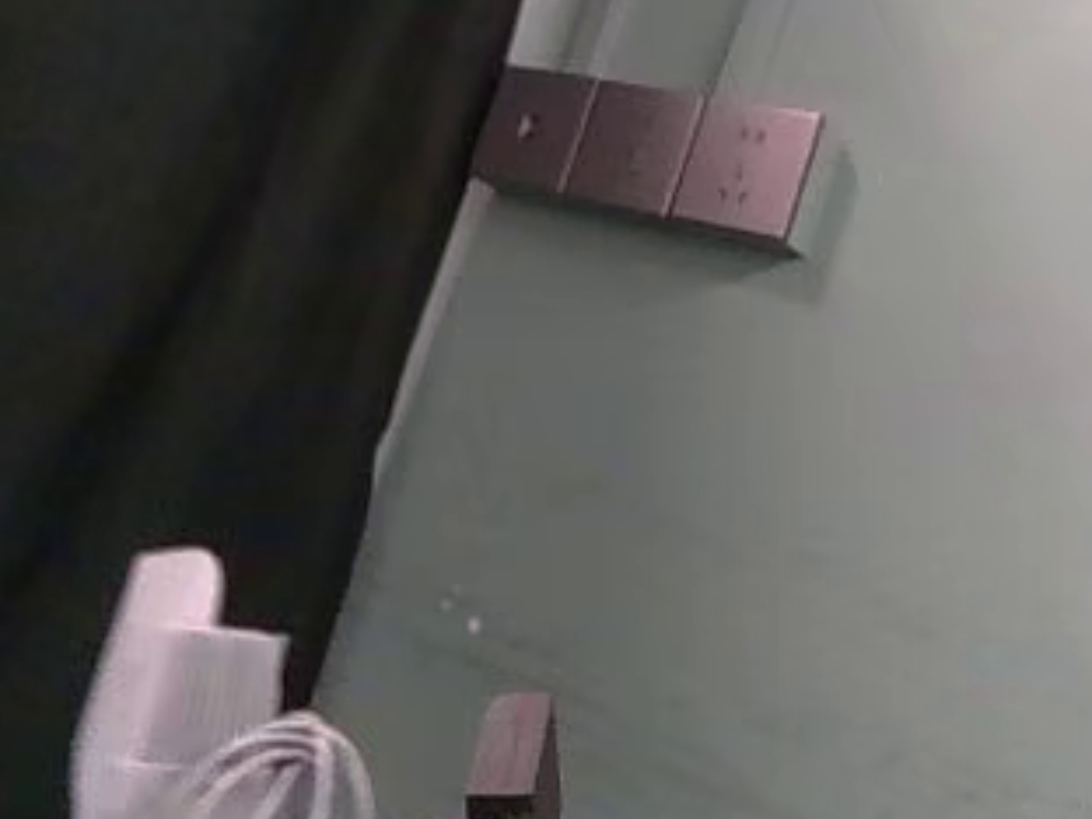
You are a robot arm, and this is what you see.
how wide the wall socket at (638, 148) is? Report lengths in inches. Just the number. 3.5
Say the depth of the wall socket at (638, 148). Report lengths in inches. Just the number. 35.8
